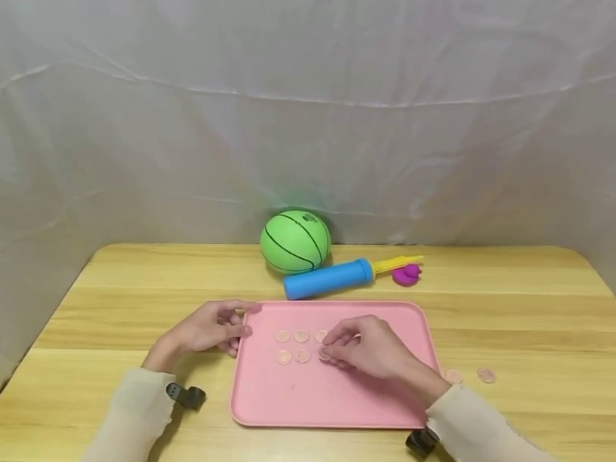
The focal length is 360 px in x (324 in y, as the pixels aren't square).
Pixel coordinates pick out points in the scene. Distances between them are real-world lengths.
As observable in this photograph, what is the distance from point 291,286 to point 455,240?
361mm

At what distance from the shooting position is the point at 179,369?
557mm

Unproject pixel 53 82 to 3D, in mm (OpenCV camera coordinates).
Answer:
(-351, -225, 495)

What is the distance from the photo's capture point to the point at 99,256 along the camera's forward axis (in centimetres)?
73.7

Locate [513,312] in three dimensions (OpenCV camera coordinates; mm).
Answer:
(351, 154, 618)

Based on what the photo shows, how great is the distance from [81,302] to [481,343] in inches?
27.91

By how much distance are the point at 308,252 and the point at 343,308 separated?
0.128 m

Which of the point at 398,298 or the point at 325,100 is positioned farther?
the point at 398,298

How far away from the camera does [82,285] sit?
0.685m

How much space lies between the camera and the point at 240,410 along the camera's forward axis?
1.652 feet

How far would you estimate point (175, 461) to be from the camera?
18.03 inches

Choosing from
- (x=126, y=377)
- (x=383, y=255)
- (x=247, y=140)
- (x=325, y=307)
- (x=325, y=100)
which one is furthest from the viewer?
(x=383, y=255)

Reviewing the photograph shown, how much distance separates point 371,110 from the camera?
20.01 inches

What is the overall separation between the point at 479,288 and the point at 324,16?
1.803 feet

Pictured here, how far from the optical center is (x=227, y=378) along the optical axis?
21.23 inches

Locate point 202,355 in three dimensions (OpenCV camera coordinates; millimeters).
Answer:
(-169, 219, 568)

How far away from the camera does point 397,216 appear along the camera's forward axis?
0.692 m

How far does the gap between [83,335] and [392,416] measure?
1.730ft

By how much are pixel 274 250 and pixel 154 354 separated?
260 mm

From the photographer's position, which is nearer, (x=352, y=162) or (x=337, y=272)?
(x=352, y=162)

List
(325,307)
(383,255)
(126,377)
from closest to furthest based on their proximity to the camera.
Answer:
1. (126,377)
2. (325,307)
3. (383,255)

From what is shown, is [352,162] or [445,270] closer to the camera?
[352,162]

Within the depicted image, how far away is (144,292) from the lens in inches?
26.62
